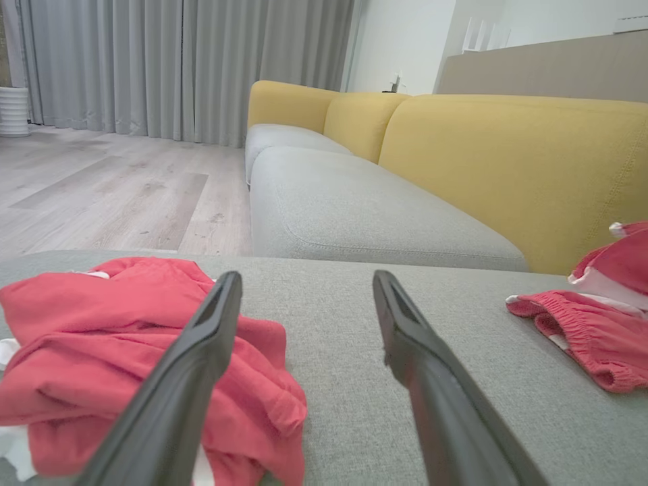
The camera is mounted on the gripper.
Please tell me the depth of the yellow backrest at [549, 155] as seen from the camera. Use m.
0.769 m

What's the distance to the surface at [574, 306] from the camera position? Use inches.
11.8 in

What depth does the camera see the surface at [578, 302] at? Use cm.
31.0 cm

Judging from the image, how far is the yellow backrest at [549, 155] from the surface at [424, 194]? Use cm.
32.6 cm

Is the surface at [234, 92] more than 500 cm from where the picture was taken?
no

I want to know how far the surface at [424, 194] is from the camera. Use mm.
1015 mm

